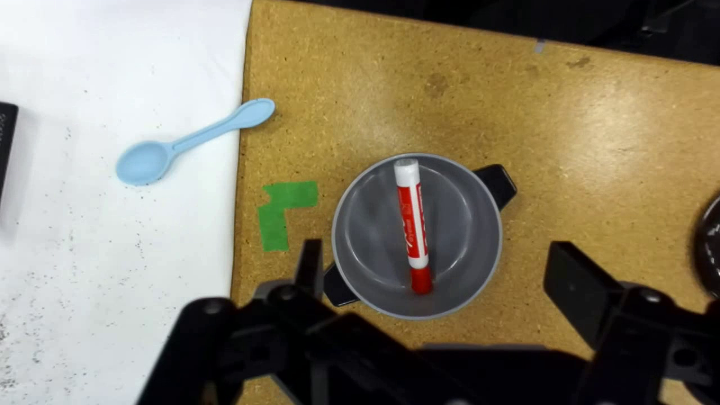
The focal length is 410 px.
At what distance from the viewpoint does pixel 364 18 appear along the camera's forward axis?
0.34 meters

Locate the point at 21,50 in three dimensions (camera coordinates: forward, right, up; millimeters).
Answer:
(341, -280, 127)

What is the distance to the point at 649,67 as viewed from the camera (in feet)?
1.12

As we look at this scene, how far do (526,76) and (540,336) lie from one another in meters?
0.23

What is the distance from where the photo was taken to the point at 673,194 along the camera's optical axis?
1.156 feet

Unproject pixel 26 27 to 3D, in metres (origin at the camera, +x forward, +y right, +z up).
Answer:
(0.340, -0.274, 0.146)

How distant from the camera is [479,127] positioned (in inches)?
13.66

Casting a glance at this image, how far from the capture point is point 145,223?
0.35 meters

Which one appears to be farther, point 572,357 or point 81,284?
point 81,284

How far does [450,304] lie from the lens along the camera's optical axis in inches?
11.99

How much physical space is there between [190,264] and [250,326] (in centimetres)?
27.5

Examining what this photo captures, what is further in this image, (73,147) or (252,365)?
(73,147)

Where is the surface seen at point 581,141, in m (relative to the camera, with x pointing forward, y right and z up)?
(0.348, 0.187, 0.053)

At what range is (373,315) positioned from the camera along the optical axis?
0.37 m

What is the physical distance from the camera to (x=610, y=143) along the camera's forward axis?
34.8 centimetres

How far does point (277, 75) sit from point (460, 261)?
21.4 centimetres

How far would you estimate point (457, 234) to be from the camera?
33.6 cm

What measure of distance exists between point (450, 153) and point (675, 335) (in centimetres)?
25.5

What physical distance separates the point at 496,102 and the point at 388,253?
156 millimetres

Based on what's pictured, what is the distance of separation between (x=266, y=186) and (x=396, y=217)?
115mm
